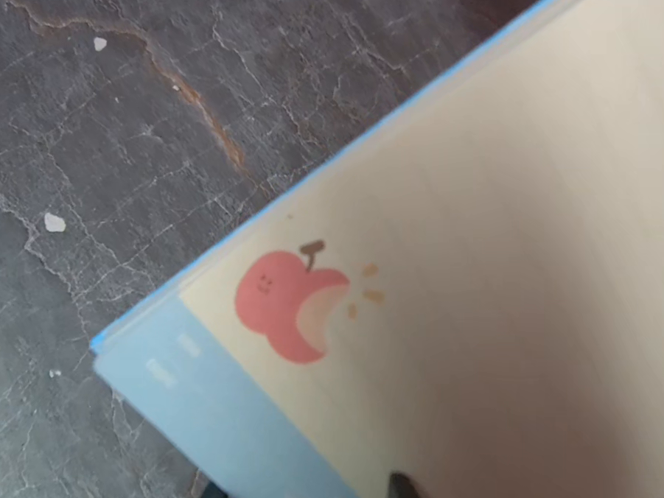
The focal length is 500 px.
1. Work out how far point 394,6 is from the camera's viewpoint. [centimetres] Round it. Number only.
26
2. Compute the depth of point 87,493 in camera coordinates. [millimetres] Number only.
164
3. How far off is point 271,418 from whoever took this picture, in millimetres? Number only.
85
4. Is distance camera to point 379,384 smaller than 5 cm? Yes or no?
No
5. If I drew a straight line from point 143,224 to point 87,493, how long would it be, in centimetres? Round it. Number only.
9
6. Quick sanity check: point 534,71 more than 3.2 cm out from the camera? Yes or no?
Yes
